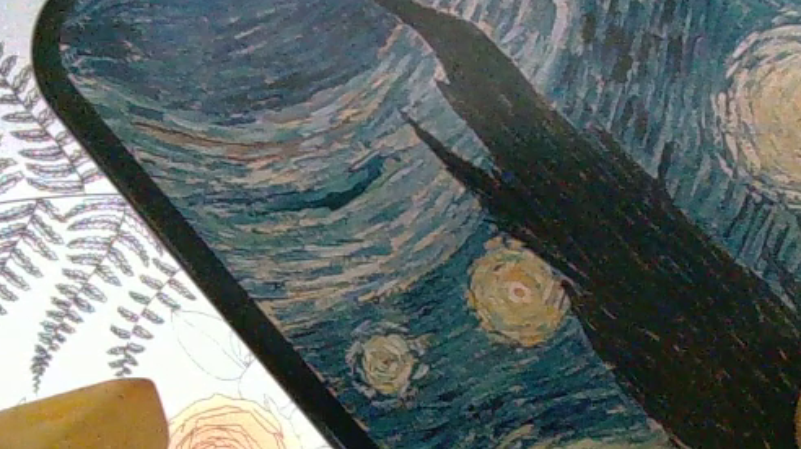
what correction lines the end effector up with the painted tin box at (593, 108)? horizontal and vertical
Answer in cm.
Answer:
Right: 2.7 centimetres; up: 2.1 centimetres
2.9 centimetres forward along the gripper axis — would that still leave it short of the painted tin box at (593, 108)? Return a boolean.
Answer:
True
